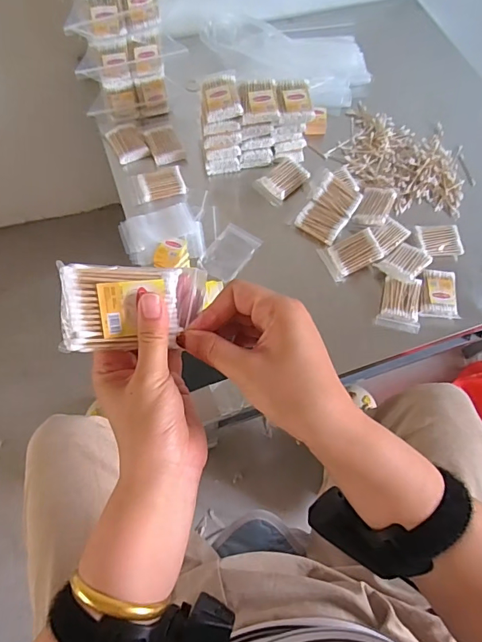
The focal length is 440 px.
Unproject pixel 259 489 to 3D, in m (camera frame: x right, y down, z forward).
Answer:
(0.041, 0.373, 0.975)

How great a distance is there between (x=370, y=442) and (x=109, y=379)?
17.1 cm

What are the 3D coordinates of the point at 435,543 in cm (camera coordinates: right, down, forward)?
(11.4, 13.0, 25.8)

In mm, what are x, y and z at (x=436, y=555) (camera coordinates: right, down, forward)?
(116, 139, 261)

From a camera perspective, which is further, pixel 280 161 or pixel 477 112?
pixel 477 112

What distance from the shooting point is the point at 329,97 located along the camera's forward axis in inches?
32.69

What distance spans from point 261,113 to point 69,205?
764 mm

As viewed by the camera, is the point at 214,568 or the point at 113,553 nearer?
the point at 113,553

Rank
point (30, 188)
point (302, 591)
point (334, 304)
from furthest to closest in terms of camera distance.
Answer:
point (30, 188), point (334, 304), point (302, 591)

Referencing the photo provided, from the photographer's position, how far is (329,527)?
310 mm

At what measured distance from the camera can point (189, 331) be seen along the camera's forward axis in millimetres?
302

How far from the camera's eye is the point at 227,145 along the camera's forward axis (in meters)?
0.710

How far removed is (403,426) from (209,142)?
1.683 ft

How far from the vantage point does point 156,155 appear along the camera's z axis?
2.505ft

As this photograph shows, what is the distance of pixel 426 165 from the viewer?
0.763 m

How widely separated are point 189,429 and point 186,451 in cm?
2.0

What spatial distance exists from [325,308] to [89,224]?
2.622ft

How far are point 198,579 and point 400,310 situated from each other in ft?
1.480

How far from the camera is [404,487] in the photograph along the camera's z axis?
25.2cm

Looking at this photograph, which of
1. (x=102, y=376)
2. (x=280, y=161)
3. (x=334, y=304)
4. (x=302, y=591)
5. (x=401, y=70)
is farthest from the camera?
(x=401, y=70)

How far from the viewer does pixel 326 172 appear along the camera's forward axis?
2.377ft

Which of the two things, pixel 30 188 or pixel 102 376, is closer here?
pixel 102 376

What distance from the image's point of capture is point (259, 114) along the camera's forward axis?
67.5cm
